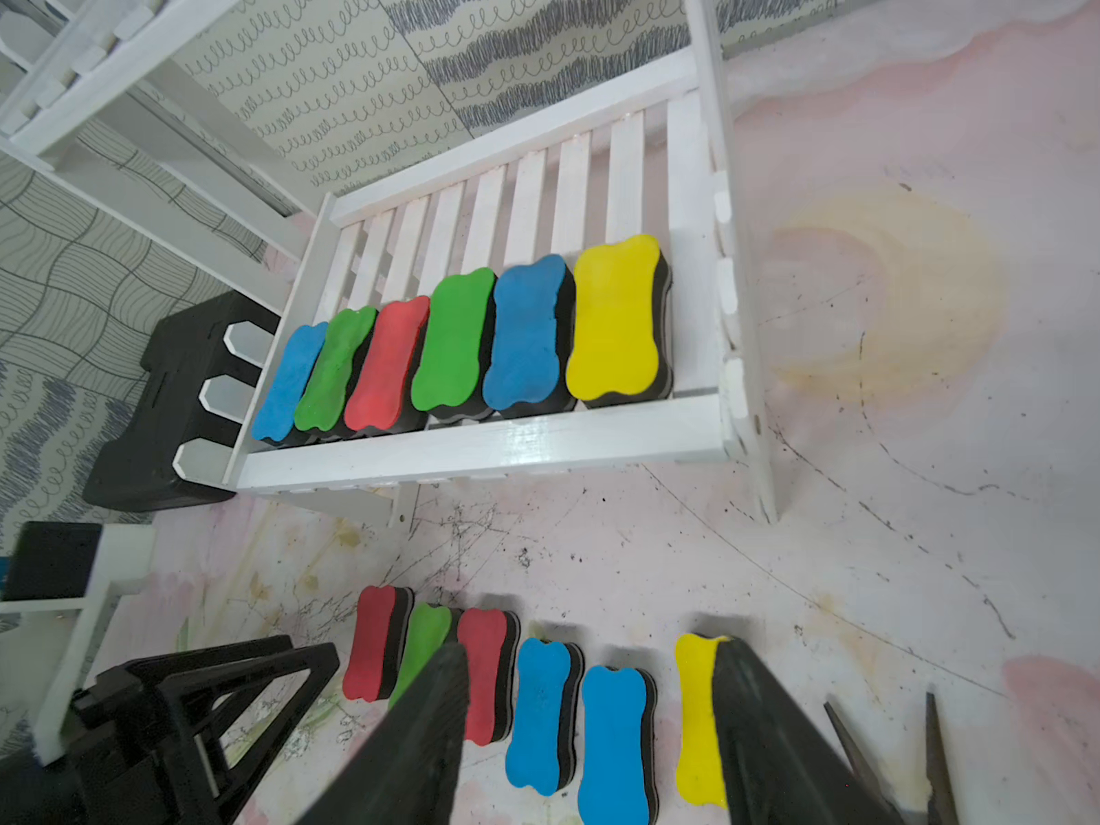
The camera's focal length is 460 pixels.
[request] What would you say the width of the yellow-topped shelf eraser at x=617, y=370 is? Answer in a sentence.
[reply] Width-wise, the yellow-topped shelf eraser at x=617, y=370 comes in at 3.7 cm.
